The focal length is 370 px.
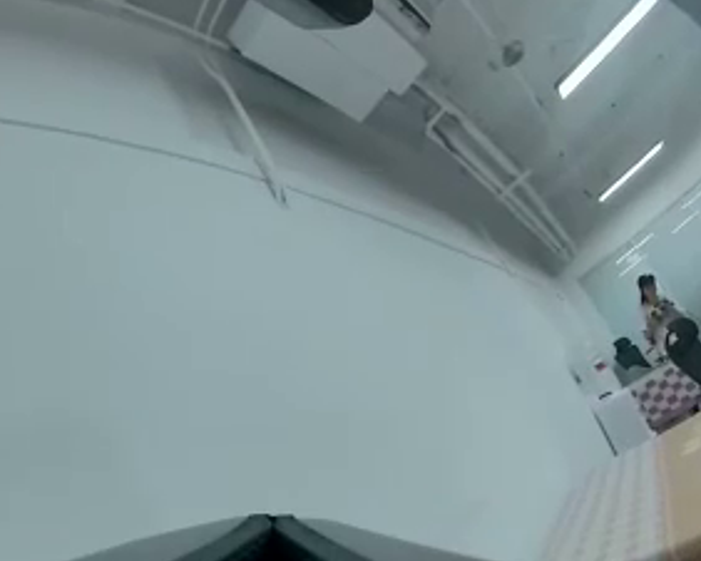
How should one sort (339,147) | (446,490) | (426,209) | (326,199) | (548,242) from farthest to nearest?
(548,242), (426,209), (339,147), (326,199), (446,490)

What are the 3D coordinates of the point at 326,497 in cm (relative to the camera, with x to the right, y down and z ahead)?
(-3.0, 38.6, 60.2)

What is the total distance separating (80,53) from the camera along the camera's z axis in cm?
107.6

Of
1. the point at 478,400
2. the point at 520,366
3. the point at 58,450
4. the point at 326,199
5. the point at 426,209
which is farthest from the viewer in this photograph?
the point at 426,209

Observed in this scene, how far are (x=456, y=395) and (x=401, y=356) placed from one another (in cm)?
25.4

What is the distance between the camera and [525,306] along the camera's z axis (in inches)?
116.36

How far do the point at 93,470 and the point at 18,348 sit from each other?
0.698 feet

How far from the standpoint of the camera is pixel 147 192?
81.9cm

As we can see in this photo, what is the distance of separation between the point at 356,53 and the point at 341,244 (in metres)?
1.15

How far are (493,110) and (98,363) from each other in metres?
4.17

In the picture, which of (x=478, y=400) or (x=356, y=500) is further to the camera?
(x=478, y=400)

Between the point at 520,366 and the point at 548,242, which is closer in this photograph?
the point at 520,366

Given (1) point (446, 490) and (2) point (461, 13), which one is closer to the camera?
(1) point (446, 490)

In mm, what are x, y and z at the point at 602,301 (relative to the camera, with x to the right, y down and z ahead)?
(4386, 263, 6183)

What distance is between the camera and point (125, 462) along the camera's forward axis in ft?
1.34

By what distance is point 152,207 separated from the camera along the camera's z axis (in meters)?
0.80

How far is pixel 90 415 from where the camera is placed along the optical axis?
0.42 m

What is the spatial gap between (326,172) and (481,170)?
174.4cm

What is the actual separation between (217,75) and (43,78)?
0.77 meters

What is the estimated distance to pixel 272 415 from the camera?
64.5 cm

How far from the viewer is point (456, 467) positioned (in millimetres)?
935

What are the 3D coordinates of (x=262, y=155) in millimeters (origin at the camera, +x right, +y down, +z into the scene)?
(-304, -459, 1311)

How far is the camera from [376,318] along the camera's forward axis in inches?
45.41
